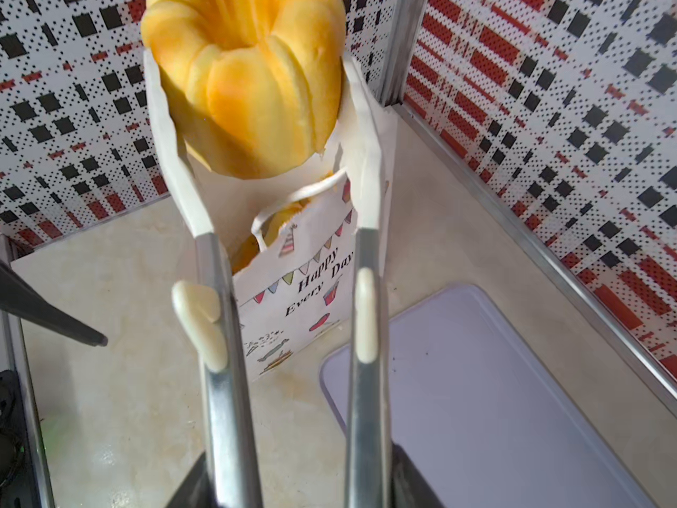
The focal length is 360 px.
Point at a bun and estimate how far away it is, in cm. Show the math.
Position in the image: (242, 72)
Opposite edges: (160, 71), (342, 71)
Apparent span = 342 − 160 = 182 px
Real span ≈ 6.8 cm
Distance from the camera = focal length × real span / apparent span = 360 × 6.8 / 182 = 13.5 cm
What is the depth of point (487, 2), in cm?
50.4
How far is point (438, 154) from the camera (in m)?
0.666
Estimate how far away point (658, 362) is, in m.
0.508
